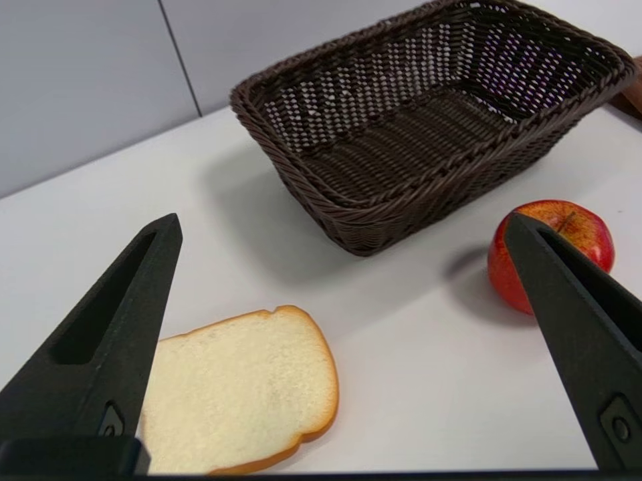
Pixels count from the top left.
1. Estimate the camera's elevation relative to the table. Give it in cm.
~29.9 cm
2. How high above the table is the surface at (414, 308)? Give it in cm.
~0.0 cm
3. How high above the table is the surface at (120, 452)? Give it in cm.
~24.0 cm
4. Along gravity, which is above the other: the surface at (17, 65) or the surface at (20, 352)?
The surface at (17, 65)
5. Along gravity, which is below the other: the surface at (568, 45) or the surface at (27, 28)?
The surface at (568, 45)
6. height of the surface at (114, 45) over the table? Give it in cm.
~10.7 cm
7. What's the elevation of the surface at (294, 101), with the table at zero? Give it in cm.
~7.0 cm
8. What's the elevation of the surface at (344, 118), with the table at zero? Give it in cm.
~3.1 cm
